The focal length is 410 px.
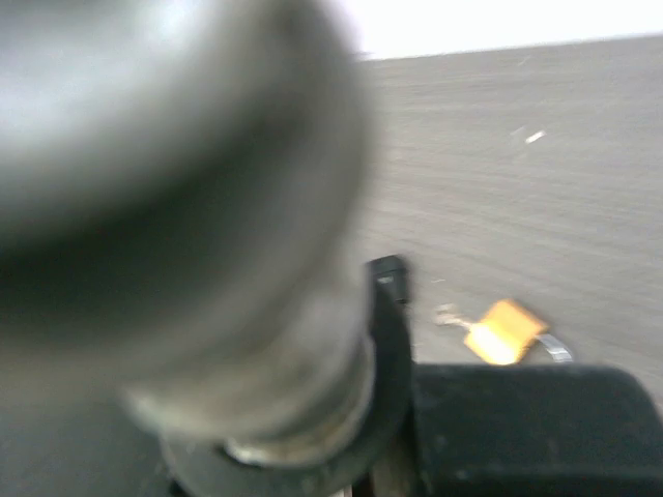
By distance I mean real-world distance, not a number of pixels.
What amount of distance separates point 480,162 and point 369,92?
0.220 metres

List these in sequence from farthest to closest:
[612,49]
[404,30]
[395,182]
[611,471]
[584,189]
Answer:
[404,30], [395,182], [612,49], [584,189], [611,471]

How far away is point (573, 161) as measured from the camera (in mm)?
344

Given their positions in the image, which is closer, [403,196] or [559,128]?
[559,128]

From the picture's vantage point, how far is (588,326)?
29.8 cm

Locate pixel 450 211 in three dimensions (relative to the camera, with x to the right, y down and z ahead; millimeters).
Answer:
(125, -42, 409)

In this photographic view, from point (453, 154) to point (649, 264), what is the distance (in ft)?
0.675

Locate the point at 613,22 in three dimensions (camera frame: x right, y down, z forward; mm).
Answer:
(256, -206, 359)

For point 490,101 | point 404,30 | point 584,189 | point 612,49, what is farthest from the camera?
point 404,30

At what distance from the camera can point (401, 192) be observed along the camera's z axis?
460 mm

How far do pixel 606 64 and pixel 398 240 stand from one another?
0.242m

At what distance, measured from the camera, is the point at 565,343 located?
305 millimetres

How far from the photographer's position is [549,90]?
380 mm

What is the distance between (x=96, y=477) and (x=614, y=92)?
0.432 meters

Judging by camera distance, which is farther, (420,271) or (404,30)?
(404,30)

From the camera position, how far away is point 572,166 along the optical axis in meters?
0.343

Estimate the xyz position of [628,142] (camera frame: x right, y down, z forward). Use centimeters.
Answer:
(24.1, -8.8, 32.0)

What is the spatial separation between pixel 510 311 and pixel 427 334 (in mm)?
84

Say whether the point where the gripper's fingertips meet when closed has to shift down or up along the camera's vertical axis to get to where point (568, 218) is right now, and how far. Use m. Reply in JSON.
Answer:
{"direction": "up", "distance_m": 0.046}

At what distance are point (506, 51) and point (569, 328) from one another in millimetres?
297

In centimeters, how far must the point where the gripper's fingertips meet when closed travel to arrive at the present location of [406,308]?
27.0

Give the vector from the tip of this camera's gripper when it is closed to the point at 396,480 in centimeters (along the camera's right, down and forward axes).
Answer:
(0.9, 0.5, -10.9)

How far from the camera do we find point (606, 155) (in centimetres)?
32.8

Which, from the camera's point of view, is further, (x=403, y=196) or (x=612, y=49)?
(x=403, y=196)

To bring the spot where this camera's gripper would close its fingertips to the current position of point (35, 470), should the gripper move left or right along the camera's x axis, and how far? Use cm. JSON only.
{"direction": "left", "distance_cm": 2.0}

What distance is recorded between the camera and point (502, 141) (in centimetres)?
39.5

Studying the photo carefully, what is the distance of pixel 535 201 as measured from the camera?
35.4 cm
